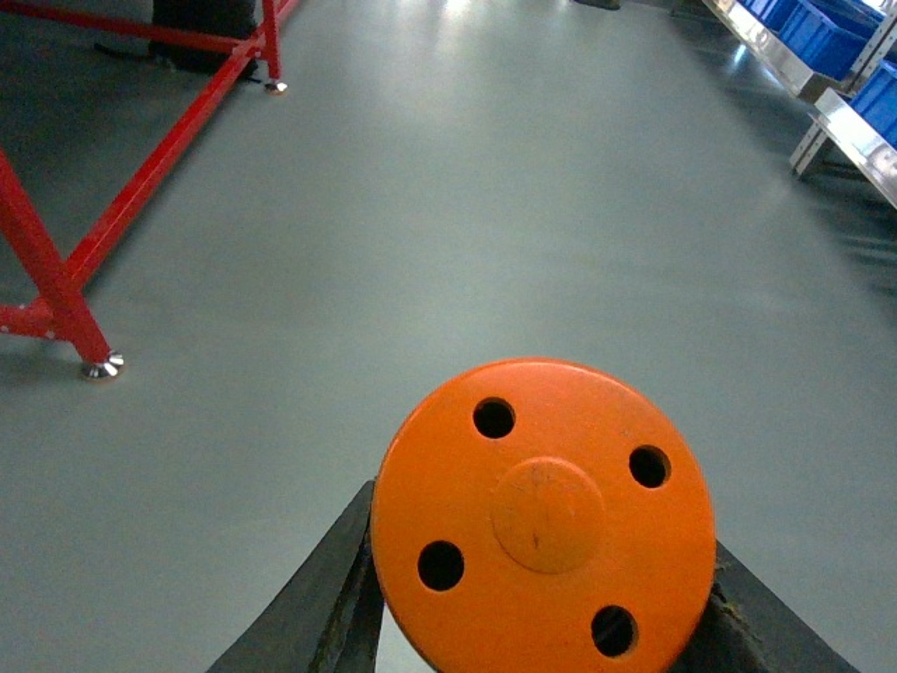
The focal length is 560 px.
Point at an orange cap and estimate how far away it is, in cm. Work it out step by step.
Position in the image: (543, 519)
Edges: (372, 515), (711, 515)
Span in the image = 711 - 372 = 339 px
Physical span ≈ 4.5 cm
Depth = focal length · physical span / span in the image = 560 · 4.5 / 339 = 7.4 cm
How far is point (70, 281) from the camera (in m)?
1.025
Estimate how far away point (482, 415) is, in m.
0.078
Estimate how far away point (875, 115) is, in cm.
192.2
